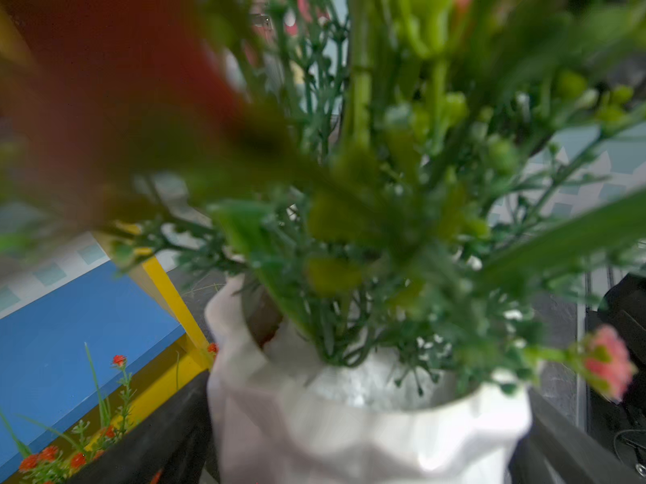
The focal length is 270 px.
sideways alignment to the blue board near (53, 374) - Left: 10.4 in.
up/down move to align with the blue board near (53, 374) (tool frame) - Down: 4.9 in.
